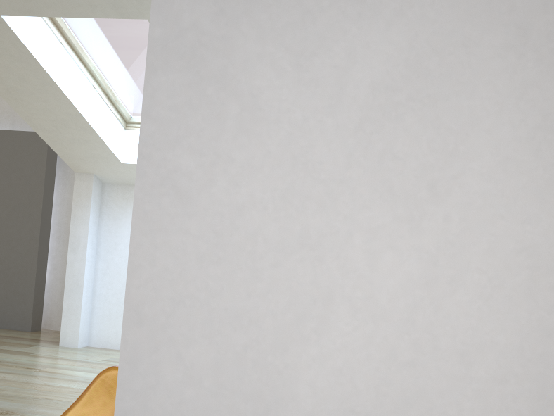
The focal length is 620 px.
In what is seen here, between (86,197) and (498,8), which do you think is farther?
(86,197)

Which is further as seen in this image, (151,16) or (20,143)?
(20,143)

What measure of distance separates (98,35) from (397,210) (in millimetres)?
5231

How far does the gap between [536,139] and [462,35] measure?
0.05 metres

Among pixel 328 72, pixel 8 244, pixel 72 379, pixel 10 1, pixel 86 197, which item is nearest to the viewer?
pixel 328 72

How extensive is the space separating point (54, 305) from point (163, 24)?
7766mm

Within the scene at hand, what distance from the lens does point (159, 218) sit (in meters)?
0.29

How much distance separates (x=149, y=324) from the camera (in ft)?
0.93

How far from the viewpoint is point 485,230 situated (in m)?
0.25

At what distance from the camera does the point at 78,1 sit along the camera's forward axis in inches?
167

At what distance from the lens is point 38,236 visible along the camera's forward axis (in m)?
7.32

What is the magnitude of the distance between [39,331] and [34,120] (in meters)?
2.73

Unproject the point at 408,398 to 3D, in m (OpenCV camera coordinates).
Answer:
(0.05, 0.08, 0.25)

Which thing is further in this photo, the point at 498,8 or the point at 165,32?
the point at 165,32

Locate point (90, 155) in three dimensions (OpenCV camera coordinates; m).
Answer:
(-1.72, -0.48, 6.09)

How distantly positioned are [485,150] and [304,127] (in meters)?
0.08

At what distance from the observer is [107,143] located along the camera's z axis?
586cm

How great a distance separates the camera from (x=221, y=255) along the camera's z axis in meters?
0.28

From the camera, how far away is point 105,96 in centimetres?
578

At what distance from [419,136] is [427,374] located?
100mm

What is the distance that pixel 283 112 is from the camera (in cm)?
28

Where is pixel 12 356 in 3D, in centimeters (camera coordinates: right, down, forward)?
(-228, 129, 559)

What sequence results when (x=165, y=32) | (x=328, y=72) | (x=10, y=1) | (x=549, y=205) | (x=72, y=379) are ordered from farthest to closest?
(x=72, y=379) → (x=10, y=1) → (x=165, y=32) → (x=328, y=72) → (x=549, y=205)
